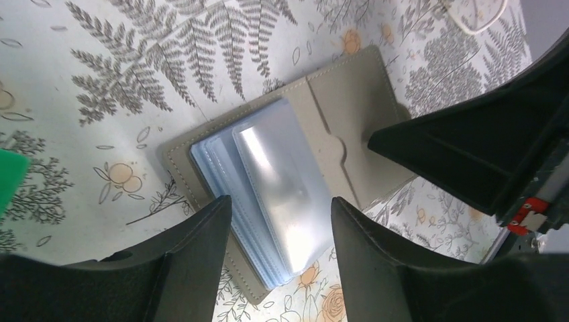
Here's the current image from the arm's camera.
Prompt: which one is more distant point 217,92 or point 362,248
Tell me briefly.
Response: Of point 217,92 and point 362,248, the camera is farther from point 217,92.

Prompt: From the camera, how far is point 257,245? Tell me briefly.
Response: From where the picture was taken, point 257,245 is about 166 mm away.

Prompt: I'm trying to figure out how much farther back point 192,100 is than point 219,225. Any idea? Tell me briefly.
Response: From the camera, point 192,100 is more distant than point 219,225 by 38 mm.

